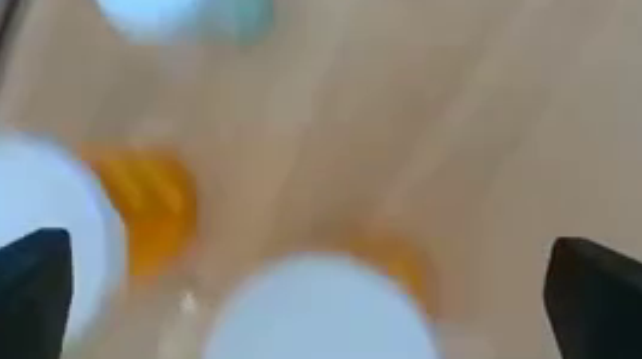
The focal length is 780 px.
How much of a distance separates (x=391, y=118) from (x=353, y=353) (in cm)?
7.9

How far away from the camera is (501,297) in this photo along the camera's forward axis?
208 mm

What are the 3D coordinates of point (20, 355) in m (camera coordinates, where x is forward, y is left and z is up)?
(0.085, 0.034, -0.020)

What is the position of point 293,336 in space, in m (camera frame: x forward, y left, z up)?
(0.149, 0.006, -0.030)

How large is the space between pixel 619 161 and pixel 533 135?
0.070 ft

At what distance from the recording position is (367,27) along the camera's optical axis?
0.207 meters

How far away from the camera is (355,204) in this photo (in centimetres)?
21.2

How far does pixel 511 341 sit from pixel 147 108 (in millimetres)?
117

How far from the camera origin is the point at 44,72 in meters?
0.222

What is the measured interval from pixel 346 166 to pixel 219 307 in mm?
55

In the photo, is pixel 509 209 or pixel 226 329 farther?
pixel 509 209

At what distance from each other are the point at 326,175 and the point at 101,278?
0.251 feet

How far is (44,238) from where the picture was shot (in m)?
0.099

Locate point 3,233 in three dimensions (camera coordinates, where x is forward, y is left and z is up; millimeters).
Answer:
(157, 67, -11)

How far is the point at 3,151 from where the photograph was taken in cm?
15.6

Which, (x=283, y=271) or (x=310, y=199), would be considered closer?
(x=283, y=271)

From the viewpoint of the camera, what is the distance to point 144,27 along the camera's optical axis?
0.153 m

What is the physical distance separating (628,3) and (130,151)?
135 millimetres

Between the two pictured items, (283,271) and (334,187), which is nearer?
(283,271)

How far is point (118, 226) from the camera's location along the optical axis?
158 mm

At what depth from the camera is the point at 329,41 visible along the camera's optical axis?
0.685ft
